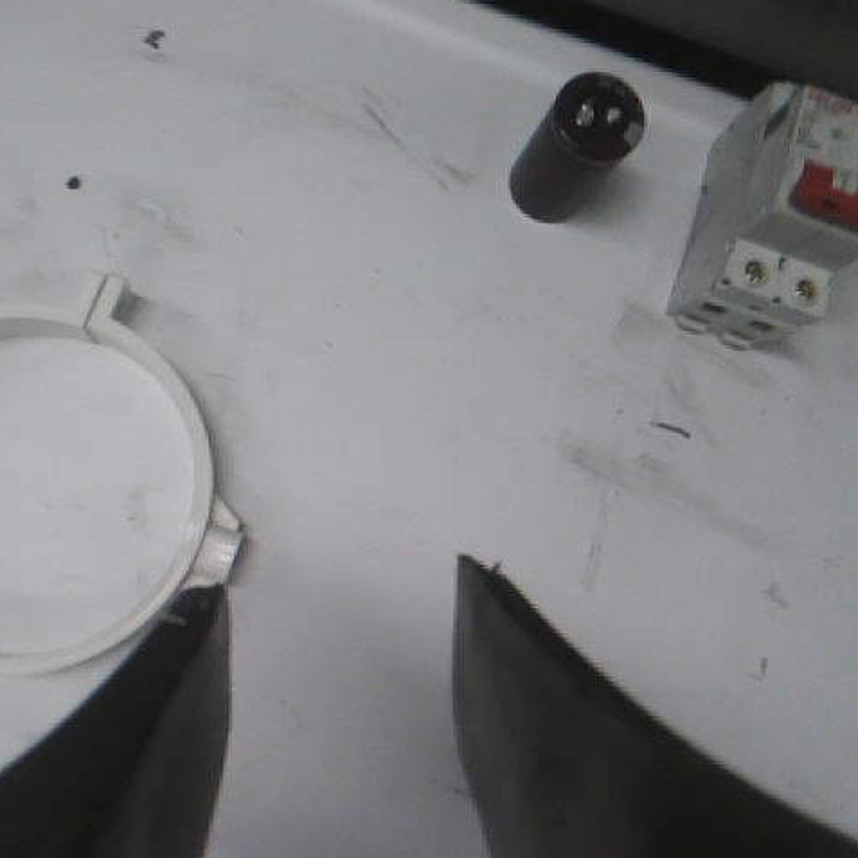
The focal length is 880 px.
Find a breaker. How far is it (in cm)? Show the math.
Pixel: (797, 191)
Endpoints: (761, 342), (830, 95)
Span in pixels = √((830 − 761)² + (342 − 95)²) = 256 px
Actual span ≈ 8.5 cm
Distance = focal length × actual span / span in pixels = 880 × 8.5 / 256 = 29.2 cm
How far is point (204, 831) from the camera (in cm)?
9.9
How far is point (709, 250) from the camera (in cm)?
31.1
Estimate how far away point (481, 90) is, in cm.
34.2
